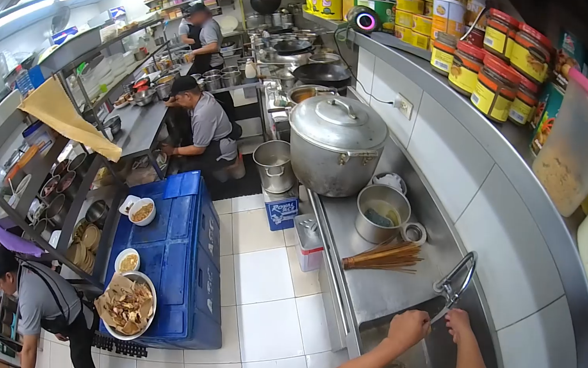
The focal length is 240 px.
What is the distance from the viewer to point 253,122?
2.402 metres

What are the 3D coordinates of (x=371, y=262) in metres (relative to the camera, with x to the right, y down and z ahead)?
(0.253, 0.246, 0.713)

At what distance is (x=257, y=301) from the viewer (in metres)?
1.359

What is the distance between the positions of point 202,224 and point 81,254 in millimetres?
726

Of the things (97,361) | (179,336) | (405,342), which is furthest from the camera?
(97,361)

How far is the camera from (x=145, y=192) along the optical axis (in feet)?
4.425

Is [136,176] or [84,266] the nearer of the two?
[84,266]

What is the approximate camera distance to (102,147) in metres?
0.895

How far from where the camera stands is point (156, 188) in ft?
4.504

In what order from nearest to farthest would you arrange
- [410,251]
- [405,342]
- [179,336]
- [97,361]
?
1. [405,342]
2. [410,251]
3. [179,336]
4. [97,361]

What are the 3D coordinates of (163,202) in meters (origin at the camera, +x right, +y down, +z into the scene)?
(-0.773, 0.094, 1.278)

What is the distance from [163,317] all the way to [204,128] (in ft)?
3.962

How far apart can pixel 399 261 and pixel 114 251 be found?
1433 mm

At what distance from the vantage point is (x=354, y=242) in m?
0.851

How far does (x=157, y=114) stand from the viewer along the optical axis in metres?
1.584

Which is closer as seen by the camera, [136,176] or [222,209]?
[136,176]

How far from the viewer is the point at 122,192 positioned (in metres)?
1.352

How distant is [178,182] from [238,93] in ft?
6.846

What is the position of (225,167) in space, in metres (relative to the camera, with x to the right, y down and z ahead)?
(-0.524, -0.133, 1.805)

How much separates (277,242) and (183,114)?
4.731ft

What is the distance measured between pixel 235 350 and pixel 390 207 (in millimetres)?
1168

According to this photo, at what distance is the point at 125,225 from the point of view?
1183 mm
